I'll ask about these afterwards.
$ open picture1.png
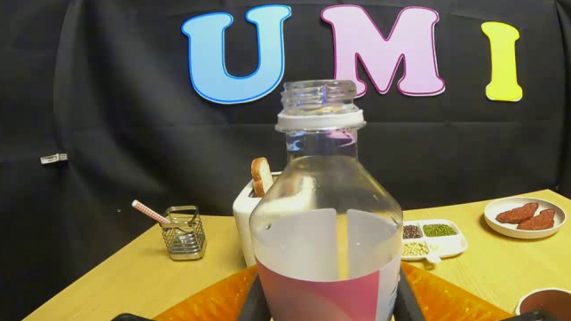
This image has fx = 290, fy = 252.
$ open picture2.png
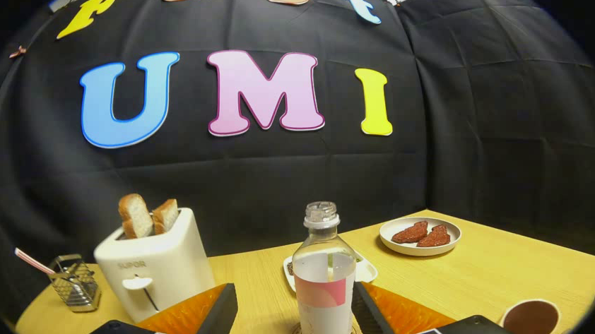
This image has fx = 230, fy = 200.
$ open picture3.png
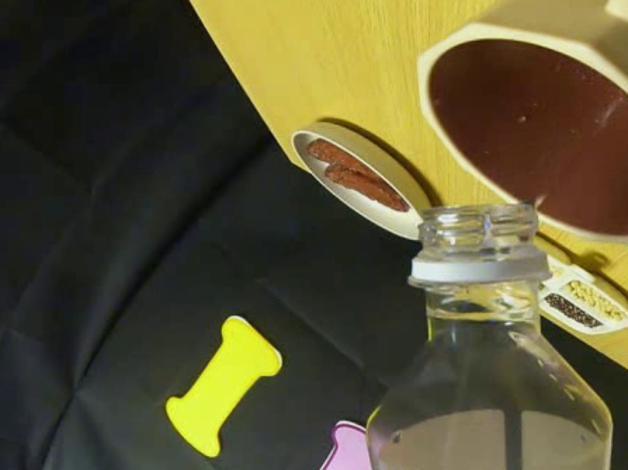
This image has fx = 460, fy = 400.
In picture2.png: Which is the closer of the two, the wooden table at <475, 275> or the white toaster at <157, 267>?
the white toaster

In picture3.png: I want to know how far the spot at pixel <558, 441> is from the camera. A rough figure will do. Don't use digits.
eight centimetres

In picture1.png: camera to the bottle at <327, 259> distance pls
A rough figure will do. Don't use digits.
nine centimetres

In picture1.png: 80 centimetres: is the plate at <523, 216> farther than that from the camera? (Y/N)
N

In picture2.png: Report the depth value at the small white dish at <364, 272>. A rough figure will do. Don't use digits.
thirty-five centimetres

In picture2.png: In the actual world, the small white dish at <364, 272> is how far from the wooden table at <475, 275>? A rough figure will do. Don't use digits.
twenty-one centimetres

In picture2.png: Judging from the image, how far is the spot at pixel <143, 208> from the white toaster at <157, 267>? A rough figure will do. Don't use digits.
fourteen centimetres

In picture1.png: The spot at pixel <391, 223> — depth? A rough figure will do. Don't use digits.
ten centimetres

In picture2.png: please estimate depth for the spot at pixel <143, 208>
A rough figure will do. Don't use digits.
twenty-eight centimetres

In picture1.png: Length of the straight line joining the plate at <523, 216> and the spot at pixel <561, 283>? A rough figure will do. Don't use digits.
twenty-four centimetres

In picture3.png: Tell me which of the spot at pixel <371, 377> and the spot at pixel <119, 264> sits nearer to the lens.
the spot at pixel <371, 377>

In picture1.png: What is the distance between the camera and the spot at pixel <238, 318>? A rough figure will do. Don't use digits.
ten centimetres

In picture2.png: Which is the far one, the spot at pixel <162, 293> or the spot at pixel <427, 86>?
the spot at pixel <427, 86>

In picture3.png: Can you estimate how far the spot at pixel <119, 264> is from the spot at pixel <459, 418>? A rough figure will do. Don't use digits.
one hundred two centimetres

